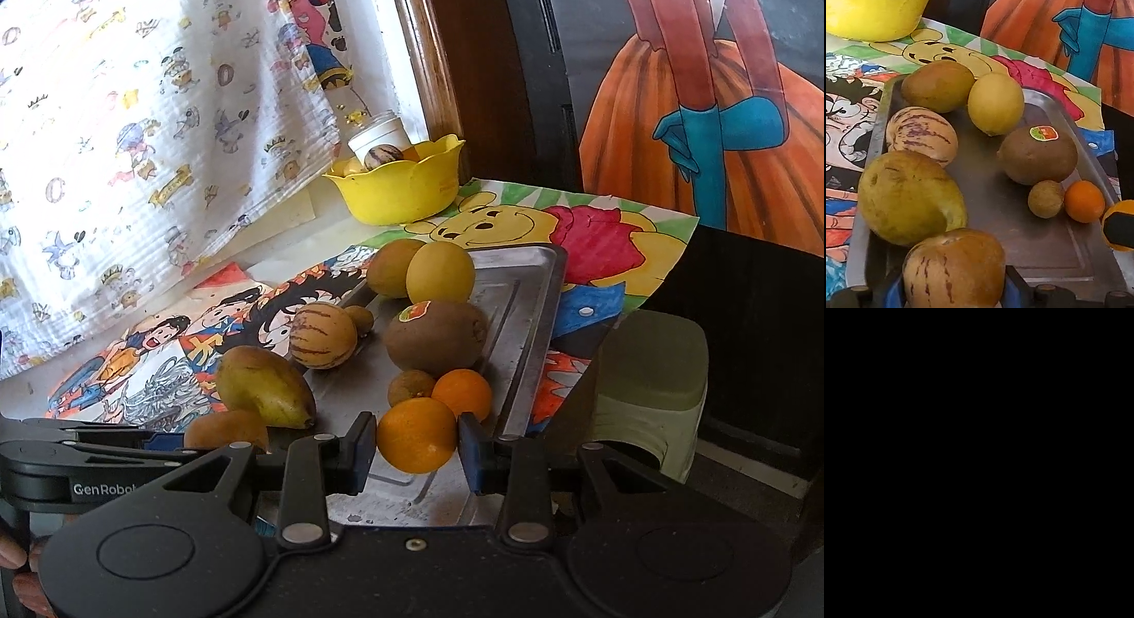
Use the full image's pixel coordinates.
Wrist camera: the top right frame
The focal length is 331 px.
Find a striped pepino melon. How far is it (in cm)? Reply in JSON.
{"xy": [921, 137], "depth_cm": 21.9}
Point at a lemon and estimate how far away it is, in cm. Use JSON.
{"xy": [995, 103], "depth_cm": 28.8}
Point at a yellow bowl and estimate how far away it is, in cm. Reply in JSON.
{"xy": [869, 7], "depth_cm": 38.1}
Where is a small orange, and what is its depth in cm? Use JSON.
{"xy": [1084, 201], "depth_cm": 23.5}
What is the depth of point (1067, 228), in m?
0.24
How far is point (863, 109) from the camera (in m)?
0.31
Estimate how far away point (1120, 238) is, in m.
0.17
